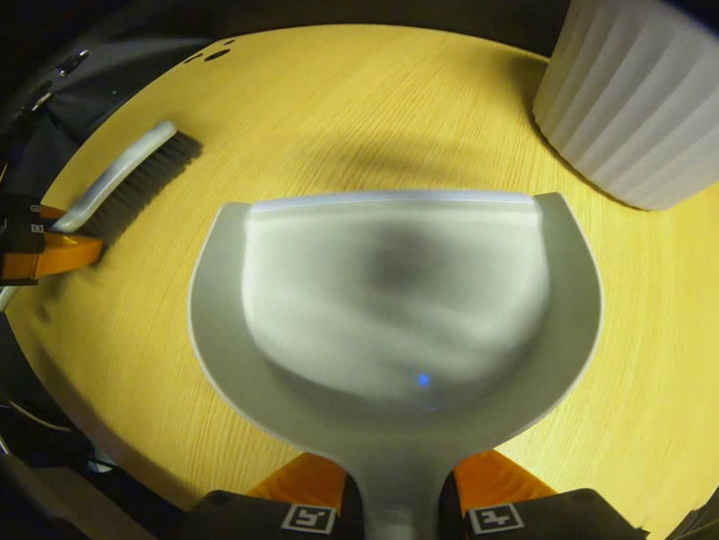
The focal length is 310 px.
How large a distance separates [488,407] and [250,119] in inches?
12.69

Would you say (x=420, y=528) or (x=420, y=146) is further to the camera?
(x=420, y=146)

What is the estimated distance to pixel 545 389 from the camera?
0.348ft

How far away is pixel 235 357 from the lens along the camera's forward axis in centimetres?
13.8

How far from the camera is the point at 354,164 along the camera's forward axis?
21.4cm

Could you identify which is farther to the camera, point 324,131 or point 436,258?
point 324,131

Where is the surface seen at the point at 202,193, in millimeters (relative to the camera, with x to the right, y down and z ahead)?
(-132, -74, 225)

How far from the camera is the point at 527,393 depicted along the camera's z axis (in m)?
0.113

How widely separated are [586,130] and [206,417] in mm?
339

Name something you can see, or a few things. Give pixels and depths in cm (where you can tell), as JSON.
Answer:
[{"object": "white dustpan", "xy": [399, 319], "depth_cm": 15.5}, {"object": "white ribbed garbage bin", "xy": [652, 99]}, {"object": "broom", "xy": [121, 180]}]

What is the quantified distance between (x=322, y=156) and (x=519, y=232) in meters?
0.155

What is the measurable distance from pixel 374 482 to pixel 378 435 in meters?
0.032

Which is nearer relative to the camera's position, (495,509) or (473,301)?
(495,509)

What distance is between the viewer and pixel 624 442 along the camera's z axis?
0.381ft

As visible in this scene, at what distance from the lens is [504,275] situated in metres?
0.152

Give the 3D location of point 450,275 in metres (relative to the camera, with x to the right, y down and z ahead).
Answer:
(0.048, 0.003, 0.157)

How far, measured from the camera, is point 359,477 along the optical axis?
87 millimetres

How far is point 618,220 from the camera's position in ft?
0.572
